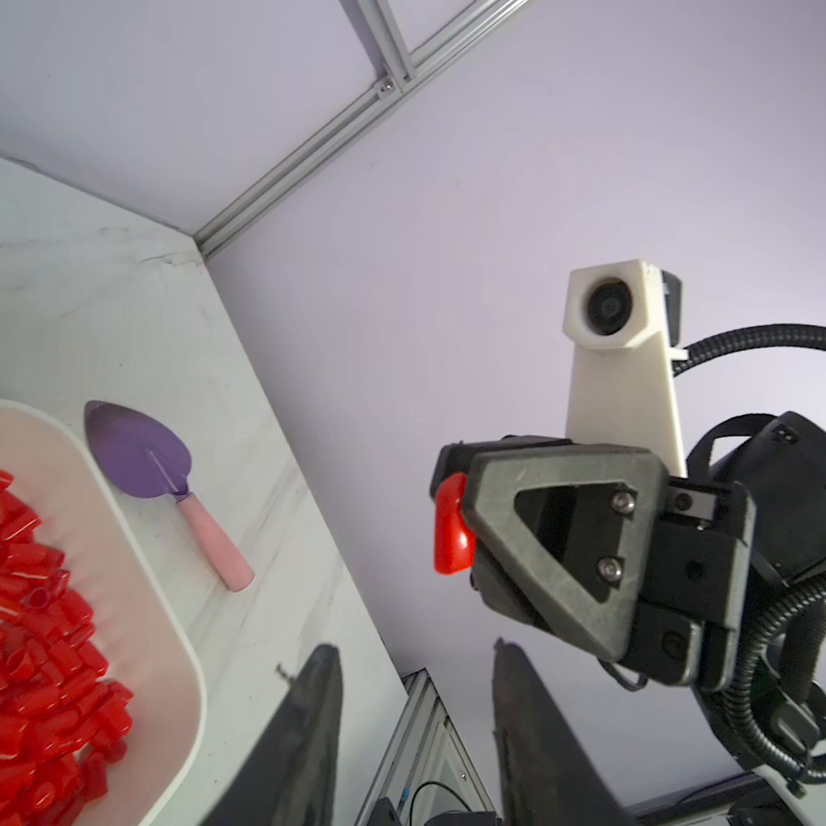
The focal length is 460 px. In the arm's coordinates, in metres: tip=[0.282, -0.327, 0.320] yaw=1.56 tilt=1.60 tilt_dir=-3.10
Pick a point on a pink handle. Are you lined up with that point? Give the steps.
Pink handle: pixel (216, 543)
Where the gripper would land, going straight down: left of the picture
Gap right in the picture ~ 0.061 m
Gap up in the picture ~ 0.289 m
Picture right, in the arm's axes = (cos(yaw), sin(yaw)) = (cos(1.56), sin(1.56)) = (0.011, 1.000)
Picture up, in the arm's axes = (-sin(yaw), cos(yaw)) = (-1.000, 0.011)
Move = gap right * picture right + gap up * picture up = 0.061 * (0.011, 1.000) + 0.289 * (-1.000, 0.011) = (-0.288, 0.064) m
New position = tip + move = (0.282, -0.327) + (-0.288, 0.064) = (-0.006, -0.263) m
Distance to move = sqrt((-0.288)**2 + 0.064**2) = 0.295 m
Lined up (within 0.02 m)? 0.295 >= 0.02, so no
